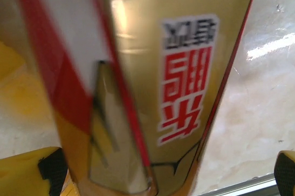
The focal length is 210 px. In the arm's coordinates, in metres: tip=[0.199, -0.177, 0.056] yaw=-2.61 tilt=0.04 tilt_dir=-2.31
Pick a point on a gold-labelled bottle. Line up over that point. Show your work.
Gold-labelled bottle: at (161, 86)
Going straight down, the gripper lands at: (170, 159)
Error right in the picture ≈ -0.003 m
Error up in the picture ≈ 0.048 m
Picture right, in the arm's axes = (cos(yaw), sin(yaw)) = (cos(-2.61), sin(-2.61)) = (-0.862, -0.507)
Picture up, in the arm's axes = (-sin(yaw), cos(yaw)) = (0.507, -0.862)
Move = error right * picture right + error up * picture up = -0.003 * (-0.862, -0.507) + 0.048 * (0.507, -0.862) = (0.027, -0.040) m
Goal = tip + move = (0.199, -0.177) + (0.027, -0.040) = (0.226, -0.217) m
Length of the move = sqrt(0.027^2 + (-0.040)^2) = 0.048 m
Already lined up (within 0.02 m)? 0.048 >= 0.02, so no
